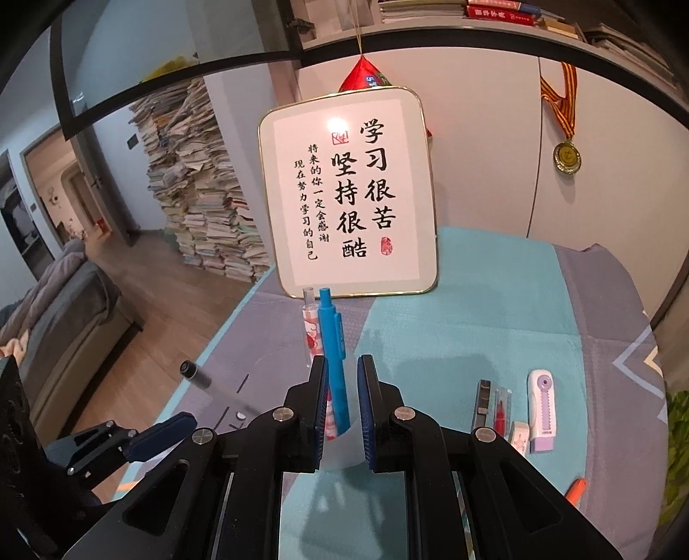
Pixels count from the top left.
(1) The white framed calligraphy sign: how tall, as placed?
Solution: roughly 209 mm
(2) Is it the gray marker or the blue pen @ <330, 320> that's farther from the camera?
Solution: the blue pen
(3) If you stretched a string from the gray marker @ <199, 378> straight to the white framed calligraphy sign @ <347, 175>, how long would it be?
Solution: roughly 245 mm
